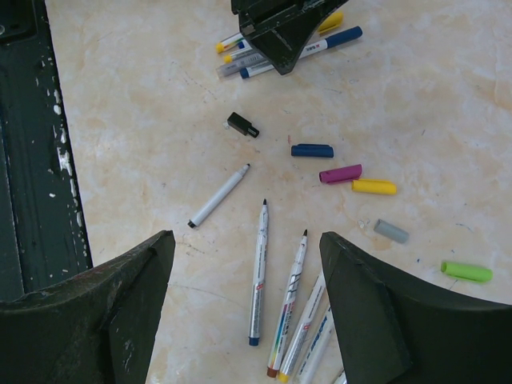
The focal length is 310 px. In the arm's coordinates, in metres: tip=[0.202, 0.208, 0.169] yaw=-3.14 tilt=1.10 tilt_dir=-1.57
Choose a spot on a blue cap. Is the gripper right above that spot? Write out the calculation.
Blue cap: pixel (302, 150)
Spot straight below the gripper: (249, 252)
Error right in the image ≈ 0.053 m
Error up in the image ≈ 0.100 m
Image right, in the arm's axes = (cos(yaw), sin(yaw)) = (cos(-3.14), sin(-3.14)) = (-1.000, -0.002)
Image up, in the arm's axes = (-sin(yaw), cos(yaw)) = (0.002, -1.000)
Move = error right · image right + error up · image up = 0.053 · (-1.000, -0.002) + 0.100 · (0.002, -1.000) = (-0.053, -0.100) m
New position = tip + move = (0.202, 0.208) + (-0.053, -0.100) = (0.149, 0.108) m
Distance to move = √((-0.053)² + (-0.100)²) = 0.113 m
Lined up (within 0.02 m)? 0.113 ≥ 0.02, so no
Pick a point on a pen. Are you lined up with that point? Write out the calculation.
Pen: pixel (226, 188)
Spot straight below the gripper: (249, 252)
Error right in the image ≈ -0.022 m
Error up in the image ≈ 0.061 m
Image right, in the arm's axes = (cos(yaw), sin(yaw)) = (cos(-3.14), sin(-3.14)) = (-1.000, -0.002)
Image up, in the arm's axes = (-sin(yaw), cos(yaw)) = (0.002, -1.000)
Move = error right · image right + error up · image up = -0.022 · (-1.000, -0.002) + 0.061 · (0.002, -1.000) = (0.022, -0.061) m
New position = tip + move = (0.202, 0.208) + (0.022, -0.061) = (0.224, 0.147) m
Distance to move = √(0.022² + (-0.061)²) = 0.065 m
Lined up (within 0.02 m)? 0.065 ≥ 0.02, so no
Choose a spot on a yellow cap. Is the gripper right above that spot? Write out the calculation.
Yellow cap: pixel (381, 187)
Spot straight below the gripper: (249, 252)
Error right in the image ≈ 0.128 m
Error up in the image ≈ 0.062 m
Image right, in the arm's axes = (cos(yaw), sin(yaw)) = (cos(-3.14), sin(-3.14)) = (-1.000, -0.002)
Image up, in the arm's axes = (-sin(yaw), cos(yaw)) = (0.002, -1.000)
Move = error right · image right + error up · image up = 0.128 · (-1.000, -0.002) + 0.062 · (0.002, -1.000) = (-0.128, -0.062) m
New position = tip + move = (0.202, 0.208) + (-0.128, -0.062) = (0.074, 0.146) m
Distance to move = √((-0.128)² + (-0.062)²) = 0.142 m
Lined up (within 0.02 m)? 0.142 ≥ 0.02, so no
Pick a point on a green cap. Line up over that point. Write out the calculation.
Green cap: pixel (468, 272)
Spot straight below the gripper: (249, 252)
Error right in the image ≈ 0.204 m
Error up in the image ≈ -0.019 m
Image right, in the arm's axes = (cos(yaw), sin(yaw)) = (cos(-3.14), sin(-3.14)) = (-1.000, -0.002)
Image up, in the arm's axes = (-sin(yaw), cos(yaw)) = (0.002, -1.000)
Move = error right · image right + error up · image up = 0.204 · (-1.000, -0.002) + (-0.019) · (0.002, -1.000) = (-0.204, 0.019) m
New position = tip + move = (0.202, 0.208) + (-0.204, 0.019) = (-0.002, 0.227) m
Distance to move = √((-0.204)² + 0.019²) = 0.205 m
Lined up already (within 0.02 m)? 0.205 ≥ 0.02, so no
